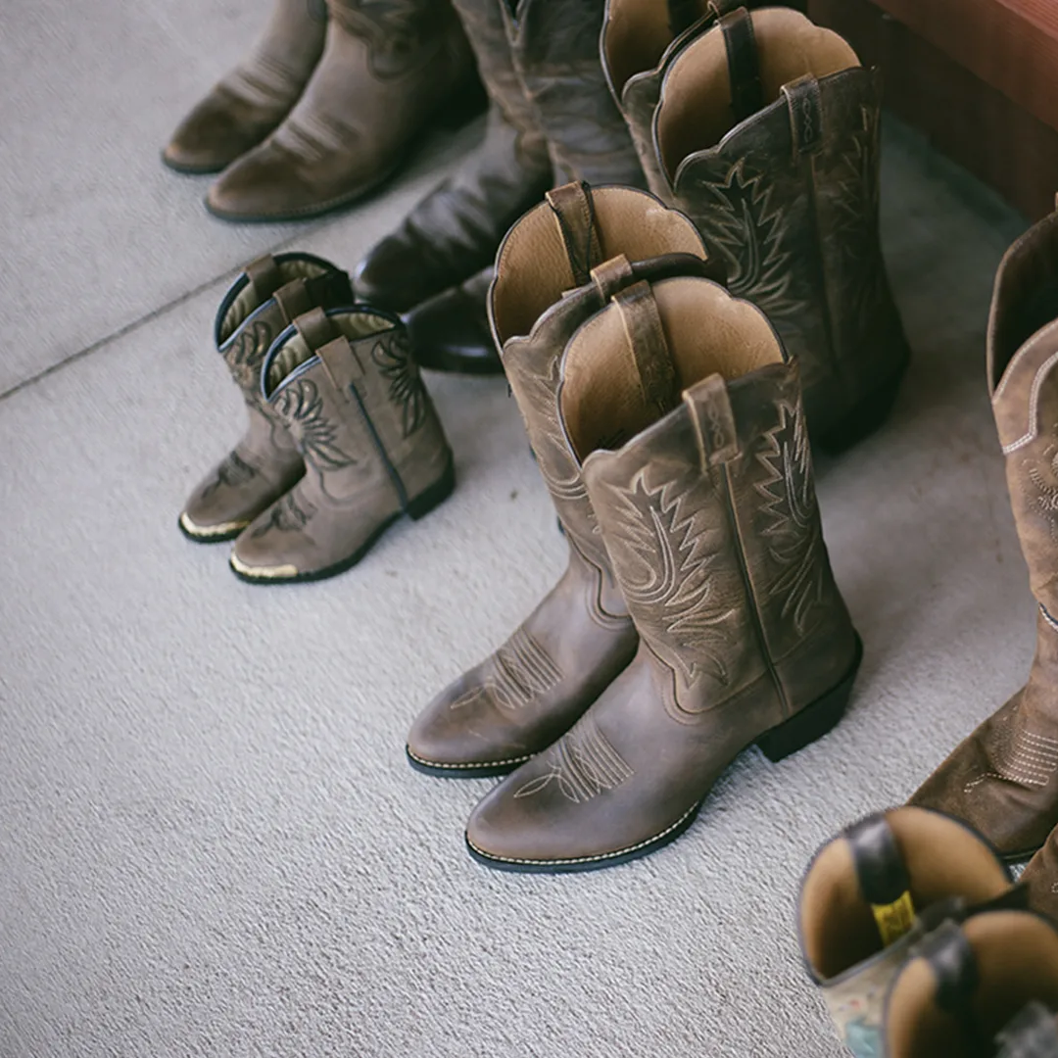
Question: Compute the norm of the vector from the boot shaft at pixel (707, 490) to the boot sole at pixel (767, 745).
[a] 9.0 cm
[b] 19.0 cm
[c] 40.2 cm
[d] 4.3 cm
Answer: b

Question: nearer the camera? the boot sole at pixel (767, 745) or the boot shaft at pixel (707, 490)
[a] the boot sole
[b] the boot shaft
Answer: b

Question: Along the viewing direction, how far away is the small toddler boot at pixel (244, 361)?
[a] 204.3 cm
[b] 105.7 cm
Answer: b

